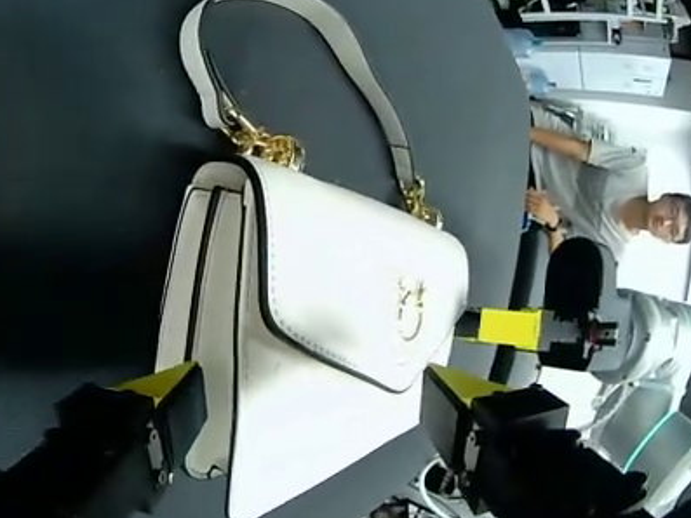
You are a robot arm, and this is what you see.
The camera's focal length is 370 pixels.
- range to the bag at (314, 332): 12.5 centimeters
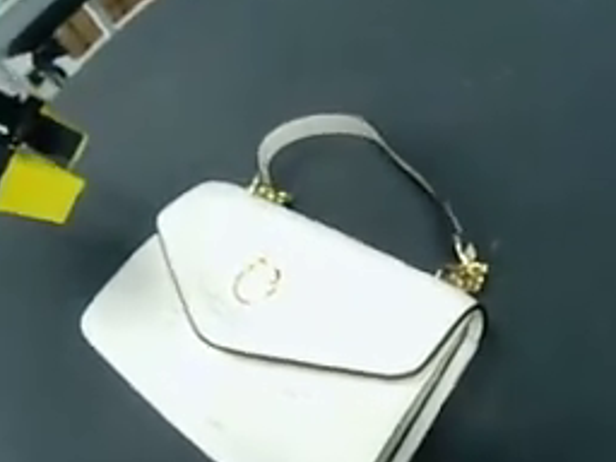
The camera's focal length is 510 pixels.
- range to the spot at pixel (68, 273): 42.2 centimeters
